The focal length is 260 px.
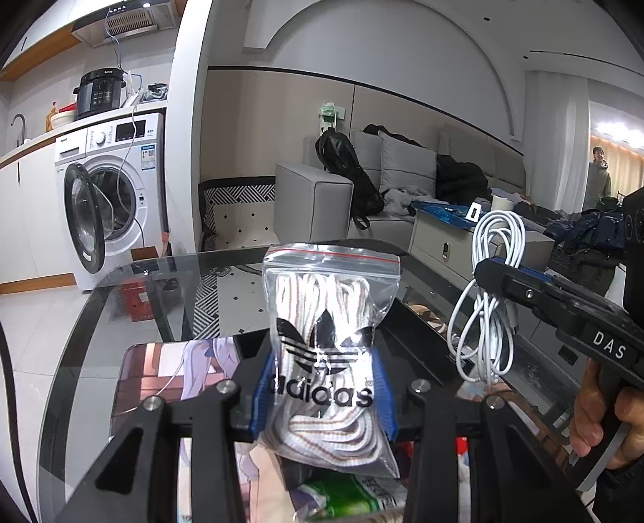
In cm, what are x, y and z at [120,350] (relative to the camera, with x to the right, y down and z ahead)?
(-25.4, 10.8, 23.3)

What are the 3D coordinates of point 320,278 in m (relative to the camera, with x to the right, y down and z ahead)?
(-0.001, 0.008, 0.129)

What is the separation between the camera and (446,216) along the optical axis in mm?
867

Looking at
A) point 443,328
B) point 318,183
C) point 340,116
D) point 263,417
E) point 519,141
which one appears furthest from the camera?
point 519,141

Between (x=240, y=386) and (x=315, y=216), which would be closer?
(x=240, y=386)

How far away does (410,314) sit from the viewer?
247 mm

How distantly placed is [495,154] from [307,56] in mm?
2239

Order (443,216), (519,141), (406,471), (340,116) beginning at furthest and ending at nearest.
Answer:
(519,141)
(340,116)
(443,216)
(406,471)

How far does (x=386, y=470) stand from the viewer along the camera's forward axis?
0.08 meters

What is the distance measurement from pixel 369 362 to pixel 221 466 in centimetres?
7.2

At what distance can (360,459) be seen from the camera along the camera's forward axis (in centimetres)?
7.8

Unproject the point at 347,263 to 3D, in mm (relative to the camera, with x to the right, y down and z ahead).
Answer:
(14, 1, 140)

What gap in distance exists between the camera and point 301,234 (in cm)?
123.8

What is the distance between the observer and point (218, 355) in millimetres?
262

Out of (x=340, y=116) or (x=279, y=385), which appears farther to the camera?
(x=340, y=116)

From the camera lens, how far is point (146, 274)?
402 millimetres

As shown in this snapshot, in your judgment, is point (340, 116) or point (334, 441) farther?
point (340, 116)

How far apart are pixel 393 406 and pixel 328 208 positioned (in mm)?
1040

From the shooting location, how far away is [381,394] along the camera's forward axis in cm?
8.1

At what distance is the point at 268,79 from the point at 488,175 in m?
2.34

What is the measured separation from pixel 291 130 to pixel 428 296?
1542 millimetres

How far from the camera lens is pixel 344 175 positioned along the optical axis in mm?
1114

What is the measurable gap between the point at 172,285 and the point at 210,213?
53.79 inches
